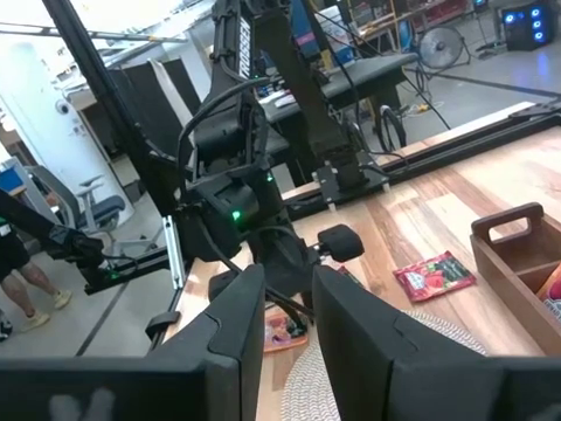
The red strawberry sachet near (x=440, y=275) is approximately 0.073 m in width.
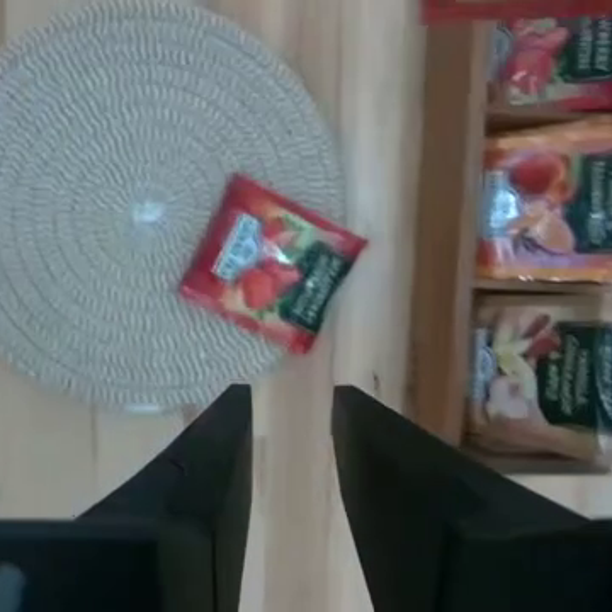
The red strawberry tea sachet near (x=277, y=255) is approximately 0.069 m in width.
